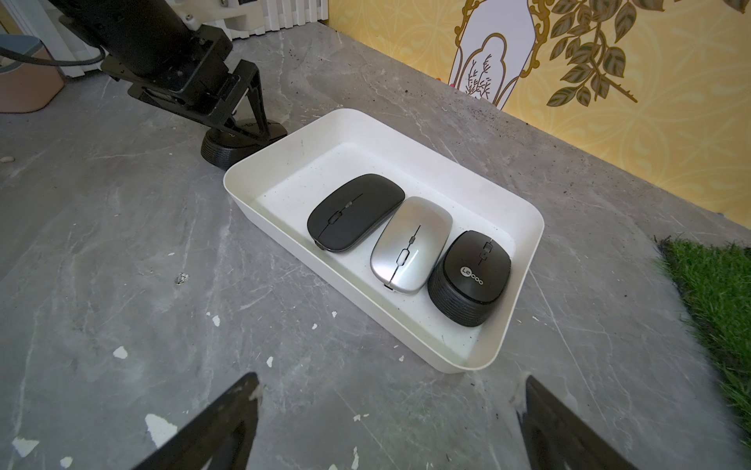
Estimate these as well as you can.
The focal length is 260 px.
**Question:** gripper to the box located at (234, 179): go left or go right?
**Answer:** left

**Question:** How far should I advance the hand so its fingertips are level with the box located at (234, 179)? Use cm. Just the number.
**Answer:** 19.0

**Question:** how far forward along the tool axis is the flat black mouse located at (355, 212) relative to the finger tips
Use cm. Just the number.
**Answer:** 18.8

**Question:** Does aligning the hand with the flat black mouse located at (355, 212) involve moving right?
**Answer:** No

